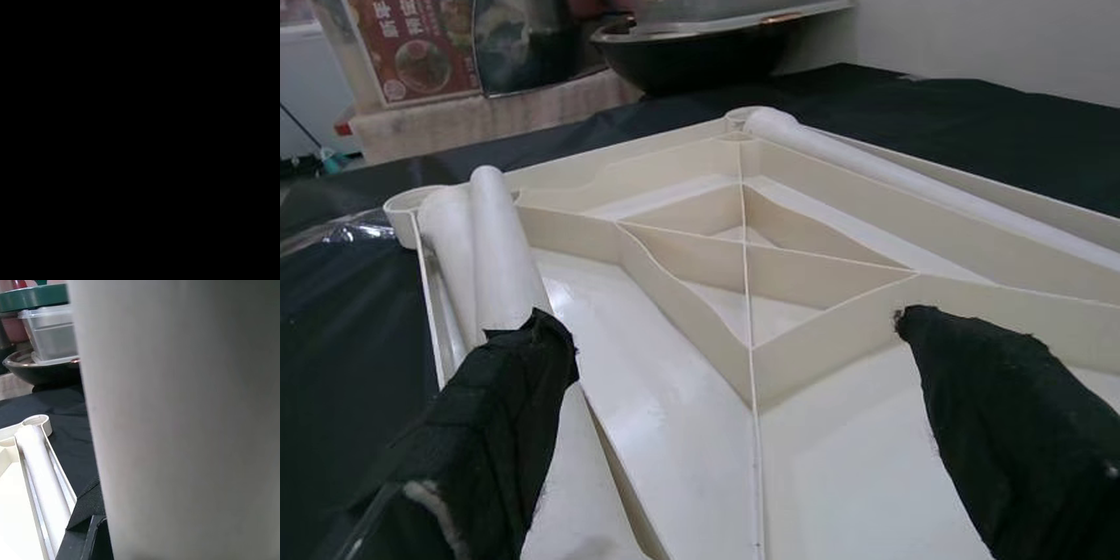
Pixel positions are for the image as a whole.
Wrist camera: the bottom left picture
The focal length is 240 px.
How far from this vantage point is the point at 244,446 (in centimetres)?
4.6

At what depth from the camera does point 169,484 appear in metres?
0.053

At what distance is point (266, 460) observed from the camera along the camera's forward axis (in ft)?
0.154

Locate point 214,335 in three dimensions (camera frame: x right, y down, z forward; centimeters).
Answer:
(1.3, -1.5, 4.1)

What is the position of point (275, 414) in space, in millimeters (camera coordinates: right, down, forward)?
(26, -1, 44)

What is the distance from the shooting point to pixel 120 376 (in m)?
0.047

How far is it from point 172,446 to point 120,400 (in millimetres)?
14

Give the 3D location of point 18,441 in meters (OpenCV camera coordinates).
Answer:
(-0.215, 0.039, 0.430)

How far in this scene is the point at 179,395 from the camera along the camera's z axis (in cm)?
4.5

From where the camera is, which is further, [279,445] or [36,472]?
[36,472]

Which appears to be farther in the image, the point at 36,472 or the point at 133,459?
the point at 36,472

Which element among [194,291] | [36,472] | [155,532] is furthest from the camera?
[36,472]

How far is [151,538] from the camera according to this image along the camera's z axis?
61 mm

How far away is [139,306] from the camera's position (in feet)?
0.139

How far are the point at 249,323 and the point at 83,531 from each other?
0.210ft

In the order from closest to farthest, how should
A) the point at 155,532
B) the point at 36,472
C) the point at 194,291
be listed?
1. the point at 194,291
2. the point at 155,532
3. the point at 36,472

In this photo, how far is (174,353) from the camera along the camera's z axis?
4.3cm

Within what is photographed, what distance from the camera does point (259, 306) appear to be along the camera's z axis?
0.039 meters

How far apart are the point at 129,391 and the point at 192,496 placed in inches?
1.07
